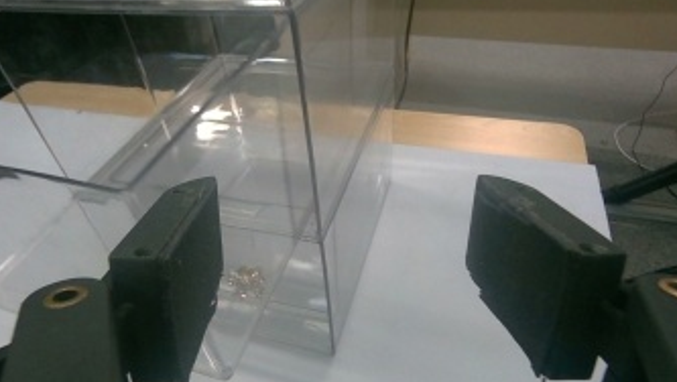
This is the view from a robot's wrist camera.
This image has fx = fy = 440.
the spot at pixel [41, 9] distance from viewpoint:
7 in
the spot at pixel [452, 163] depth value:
17 in
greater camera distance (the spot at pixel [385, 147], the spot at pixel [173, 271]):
The spot at pixel [385, 147]
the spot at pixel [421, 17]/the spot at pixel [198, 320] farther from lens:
The spot at pixel [421, 17]
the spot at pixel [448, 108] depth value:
74 in
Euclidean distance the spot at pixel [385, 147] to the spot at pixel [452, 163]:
4 in
